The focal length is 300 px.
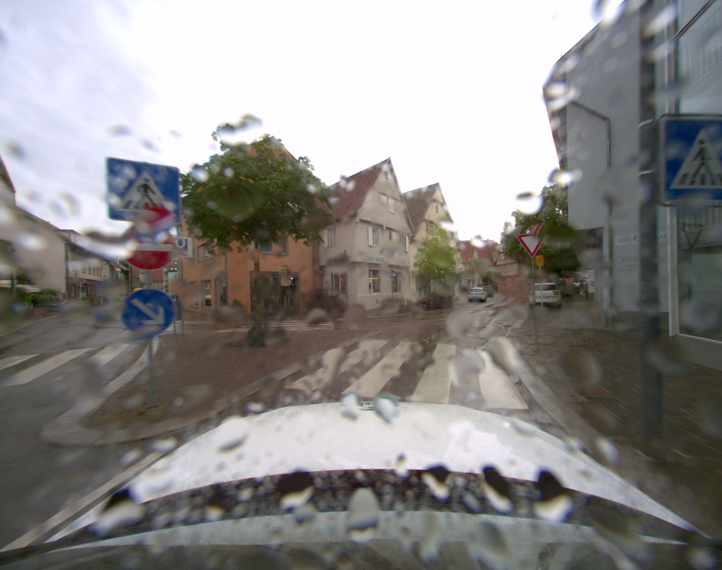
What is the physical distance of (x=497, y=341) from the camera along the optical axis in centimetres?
854

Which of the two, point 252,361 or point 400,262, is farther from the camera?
point 400,262

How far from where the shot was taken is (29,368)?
256 inches

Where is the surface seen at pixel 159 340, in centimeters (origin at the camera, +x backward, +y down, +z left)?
(-954, 177, 645)

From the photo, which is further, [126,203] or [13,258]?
[13,258]

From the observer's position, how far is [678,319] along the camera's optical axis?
586 cm

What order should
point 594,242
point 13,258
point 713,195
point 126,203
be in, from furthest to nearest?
1. point 13,258
2. point 594,242
3. point 126,203
4. point 713,195

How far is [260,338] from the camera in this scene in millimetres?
8661

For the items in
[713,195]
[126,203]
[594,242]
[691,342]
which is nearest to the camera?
[713,195]

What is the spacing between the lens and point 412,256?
1078 inches

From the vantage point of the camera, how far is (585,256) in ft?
65.7

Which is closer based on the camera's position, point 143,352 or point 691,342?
point 691,342

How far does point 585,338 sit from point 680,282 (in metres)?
2.73

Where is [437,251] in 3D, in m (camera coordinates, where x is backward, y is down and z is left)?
(-21.73, -2.46, -5.69)

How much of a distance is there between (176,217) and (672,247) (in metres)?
9.03

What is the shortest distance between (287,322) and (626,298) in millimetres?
14127

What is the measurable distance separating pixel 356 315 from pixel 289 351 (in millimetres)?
13581

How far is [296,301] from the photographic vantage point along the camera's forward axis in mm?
22216

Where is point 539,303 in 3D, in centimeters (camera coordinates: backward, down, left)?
(-1928, 123, -1180)

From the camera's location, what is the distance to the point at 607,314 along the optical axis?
9698 millimetres

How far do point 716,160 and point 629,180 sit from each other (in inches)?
28.5

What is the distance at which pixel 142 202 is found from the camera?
3.77m

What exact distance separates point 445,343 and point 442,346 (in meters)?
0.47
